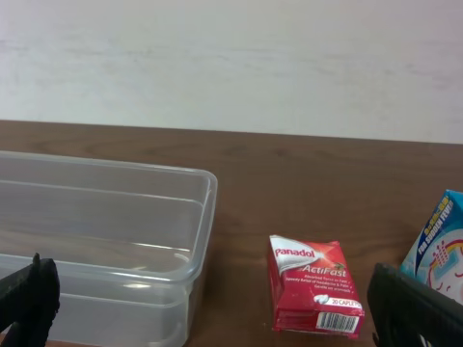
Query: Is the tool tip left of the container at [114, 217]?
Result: No
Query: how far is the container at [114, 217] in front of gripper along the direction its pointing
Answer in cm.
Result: 20.6 centimetres
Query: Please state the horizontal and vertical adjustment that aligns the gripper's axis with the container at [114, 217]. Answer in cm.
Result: Left: 10.5 centimetres, then down: 10.8 centimetres
